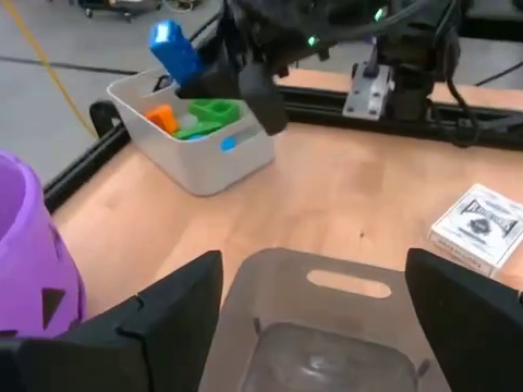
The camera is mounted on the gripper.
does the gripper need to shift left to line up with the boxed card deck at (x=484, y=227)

no

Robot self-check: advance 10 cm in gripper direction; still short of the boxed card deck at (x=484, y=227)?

yes

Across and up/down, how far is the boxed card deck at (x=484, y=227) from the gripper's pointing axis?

right: 18.1 cm / down: 8.1 cm

